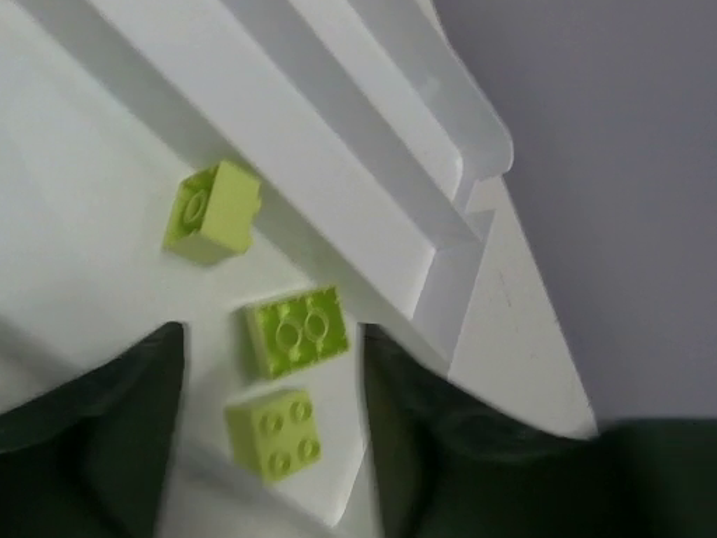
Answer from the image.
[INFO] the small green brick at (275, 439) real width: 35 mm
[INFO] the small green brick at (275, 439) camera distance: 218 mm
